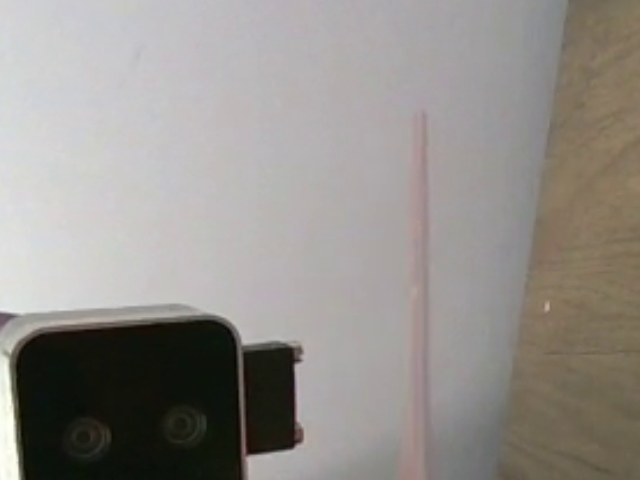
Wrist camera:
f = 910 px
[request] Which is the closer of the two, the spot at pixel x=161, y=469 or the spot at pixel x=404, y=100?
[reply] the spot at pixel x=161, y=469
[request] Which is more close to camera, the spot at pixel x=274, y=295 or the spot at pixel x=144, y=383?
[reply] the spot at pixel x=144, y=383
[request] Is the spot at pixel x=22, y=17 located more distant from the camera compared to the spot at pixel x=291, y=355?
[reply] yep
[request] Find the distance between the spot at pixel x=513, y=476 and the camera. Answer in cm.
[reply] 59.9 cm
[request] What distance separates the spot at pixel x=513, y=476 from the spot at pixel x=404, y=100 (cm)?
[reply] 29.6 cm
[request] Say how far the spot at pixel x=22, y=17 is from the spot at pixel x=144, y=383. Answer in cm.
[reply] 58.1 cm
